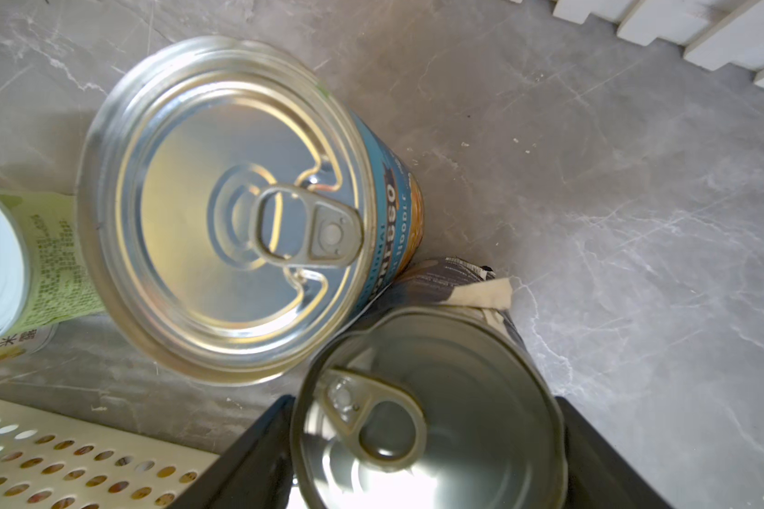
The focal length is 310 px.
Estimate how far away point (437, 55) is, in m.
0.18
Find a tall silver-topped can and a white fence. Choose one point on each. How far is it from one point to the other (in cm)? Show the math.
Tall silver-topped can: pixel (250, 206), depth ~ 8.4 cm
White fence: pixel (754, 13), depth ~ 13.2 cm
Gap in the image plane ~ 20.7 cm
Depth gap = 13.2 - 8.4 = 4.8 cm
Distance = sqrt(gap in the image plane**2 + depth gap**2) = sqrt(20.7**2 + 4.8**2) = 21.2 cm
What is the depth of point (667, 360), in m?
0.18
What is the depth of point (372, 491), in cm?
8.3
